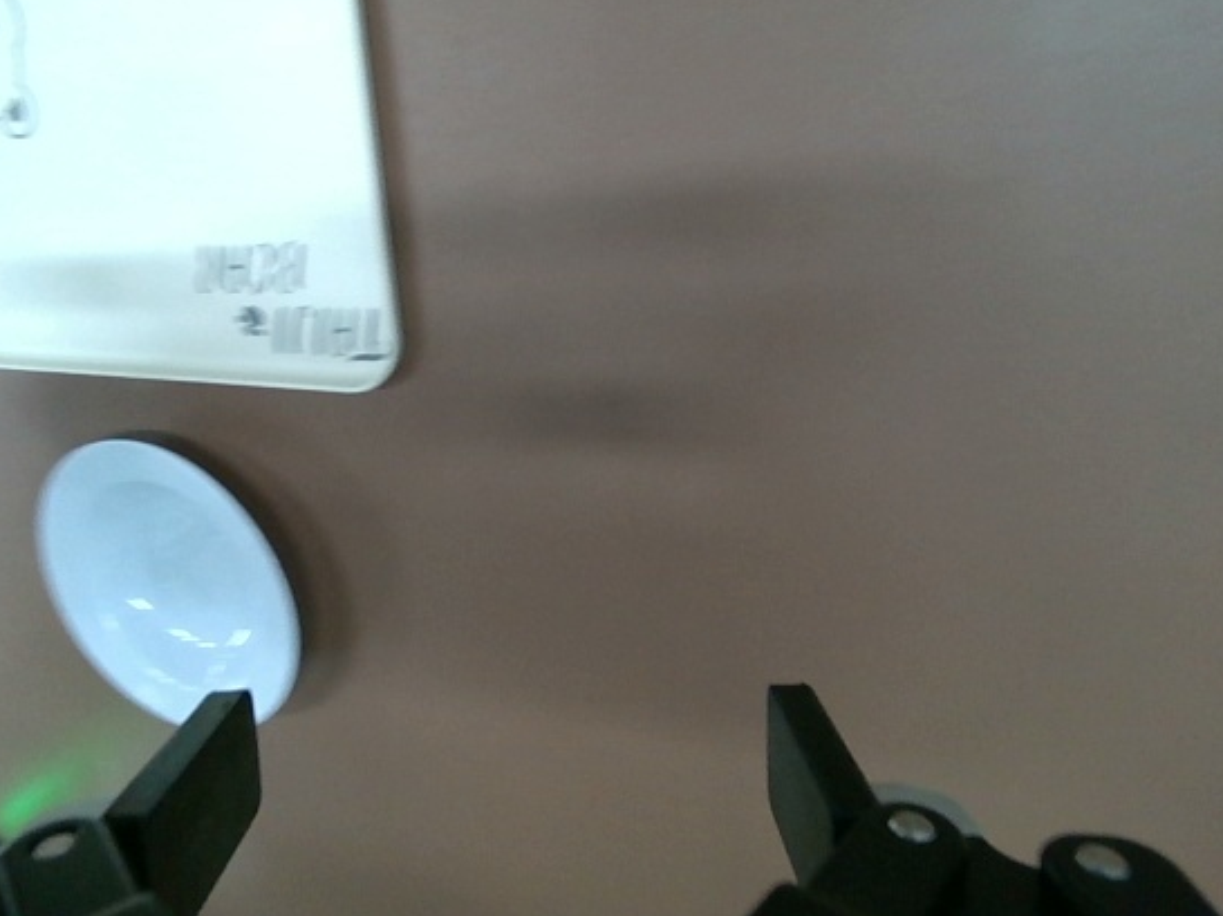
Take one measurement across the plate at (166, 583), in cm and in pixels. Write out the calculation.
Real size ≈ 22.0 cm
Opposite edges: (70, 456), (266, 717)
Apparent size = √((266 - 70)² + (717 - 456)²) = 326 px
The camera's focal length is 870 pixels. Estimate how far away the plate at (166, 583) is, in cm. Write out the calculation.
Distance = focal length · real size / apparent size = 870 · 22.0 / 326 = 58.7 cm
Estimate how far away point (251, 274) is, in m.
0.512
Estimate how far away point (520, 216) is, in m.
0.441
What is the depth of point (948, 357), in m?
0.383
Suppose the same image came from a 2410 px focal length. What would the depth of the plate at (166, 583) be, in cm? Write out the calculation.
Distance = focal length · real size / apparent size = 2410 · 22.0 / 326 = 162.6 cm
